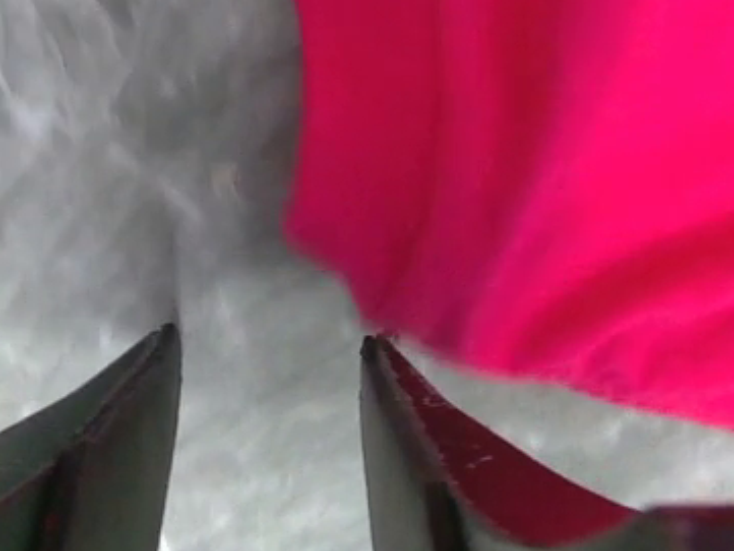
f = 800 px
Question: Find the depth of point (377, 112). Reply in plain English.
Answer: Roughly 11.9 centimetres.

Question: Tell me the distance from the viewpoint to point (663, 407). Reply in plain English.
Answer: Close to 16.3 centimetres.

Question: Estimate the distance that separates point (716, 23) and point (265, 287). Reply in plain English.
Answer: Somewhere around 8.4 centimetres.

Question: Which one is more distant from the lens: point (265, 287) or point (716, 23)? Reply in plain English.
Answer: Probably point (265, 287).

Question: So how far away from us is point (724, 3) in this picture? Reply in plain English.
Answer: It's 10.9 centimetres away.

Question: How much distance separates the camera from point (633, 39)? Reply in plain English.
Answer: 11.0 centimetres from the camera.

